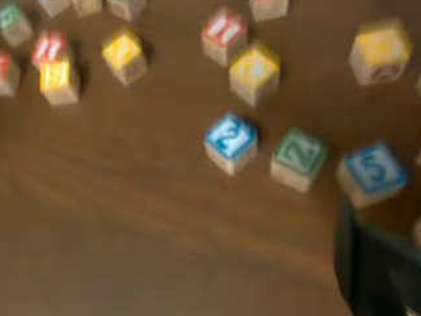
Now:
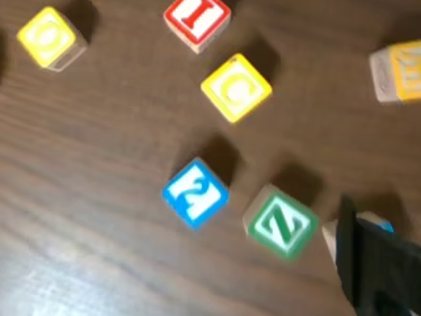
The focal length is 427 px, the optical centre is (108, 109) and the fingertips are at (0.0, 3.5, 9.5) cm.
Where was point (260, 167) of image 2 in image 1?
[278, 131]
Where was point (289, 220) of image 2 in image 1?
[304, 150]
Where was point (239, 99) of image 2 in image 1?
[256, 74]
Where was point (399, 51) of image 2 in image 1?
[362, 39]
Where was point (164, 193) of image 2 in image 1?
[205, 140]
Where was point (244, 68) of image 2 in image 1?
[259, 56]
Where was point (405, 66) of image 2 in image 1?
[369, 47]
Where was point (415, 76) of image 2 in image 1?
[377, 53]
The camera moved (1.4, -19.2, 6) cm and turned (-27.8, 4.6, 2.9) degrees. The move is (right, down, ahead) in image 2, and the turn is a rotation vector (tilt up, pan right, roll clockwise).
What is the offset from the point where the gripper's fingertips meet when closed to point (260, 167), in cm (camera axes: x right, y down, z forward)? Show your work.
In image 1: (278, 131)
Lens distortion: small
With the camera's turn undone = (278, 131) rotated by (27.8, -4.6, -2.9) degrees = (250, -95)
Disparity in y = -95 − 167 = -262 px
Pixels from centre = -95 − 109 = -204 px
Depth = (focal length × move down − pixels from centre × move ahead) ÷ disparity = (427 × (-19.2) − (-204) × 6) ÷ (-262) = (-8198.4 − (-1224)) ÷ (-262) = -6974.4 ÷ (-262) = 26.6 cm
Right of the camera = (x − centre x) × depth ÷ focal length = (260 − 108) × 26.6 ÷ 427 = 9.5 cm
Down from the camera = (y − centre y) × depth ÷ focal length = (167 − 109) × 26.6 ÷ 427 = 3.6 cm
From the fingertips = (right, down, depth) − fingertips = (9.5, 3.6, 26.6) − (0.0, 3.5, 9.5) = (9.5, 0.1, 17.1) cm
Between the fingers? no
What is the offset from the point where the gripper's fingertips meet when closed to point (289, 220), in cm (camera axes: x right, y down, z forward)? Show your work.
In image 1: (304, 150)
Lens distortion: small
With the camera's turn undone = (304, 150) rotated by (27.8, -4.6, -2.9) degrees = (274, -74)
Disparity in y = -74 − 220 = -294 px
Pixels from centre = -74 − 109 = -183 px
Depth = (focal length × move down − pixels from centre × move ahead) ÷ disparity = (427 × (-19.2) − (-183) × 6) ÷ (-294) = (-8198.4 − (-1098)) ÷ (-294) = -7100.4 ÷ (-294) = 24.2 cm
Right of the camera = (x − centre x) × depth ÷ focal length = (289 − 108) × 24.2 ÷ 427 = 10.3 cm
Down from the camera = (y − centre y) × depth ÷ focal length = (220 − 109) × 24.2 ÷ 427 = 6.3 cm
From the fingertips = (right, down, depth) − fingertips = (10.3, 6.3, 24.2) − (0.0, 3.5, 9.5) = (10.3, 2.8, 14.7) cm
Between the fingers? no
